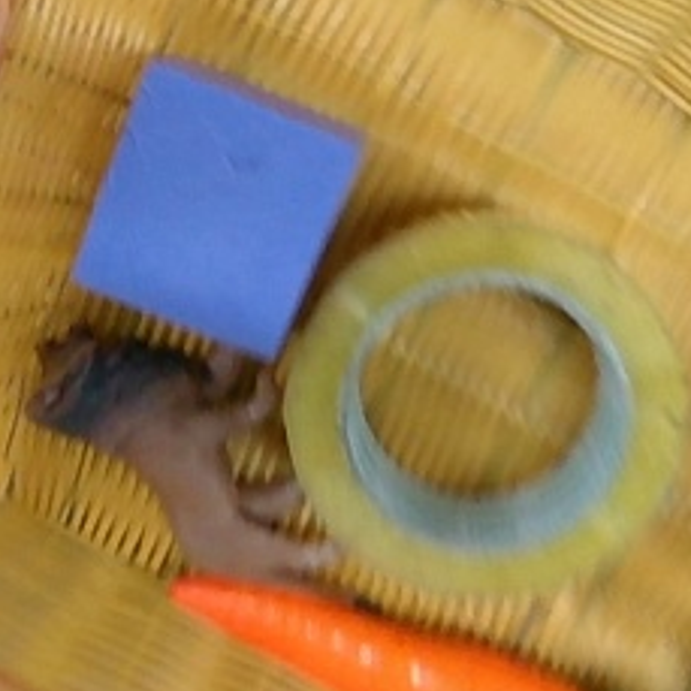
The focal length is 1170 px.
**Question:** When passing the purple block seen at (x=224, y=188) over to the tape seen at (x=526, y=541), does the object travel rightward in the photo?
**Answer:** yes

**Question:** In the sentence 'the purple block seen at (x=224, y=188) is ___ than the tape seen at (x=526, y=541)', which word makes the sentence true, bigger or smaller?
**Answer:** smaller

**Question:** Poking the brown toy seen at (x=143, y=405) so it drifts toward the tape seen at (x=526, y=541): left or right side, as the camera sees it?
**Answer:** left

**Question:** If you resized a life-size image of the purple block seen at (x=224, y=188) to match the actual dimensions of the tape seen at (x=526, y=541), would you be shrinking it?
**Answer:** no

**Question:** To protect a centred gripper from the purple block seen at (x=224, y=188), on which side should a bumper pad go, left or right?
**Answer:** left

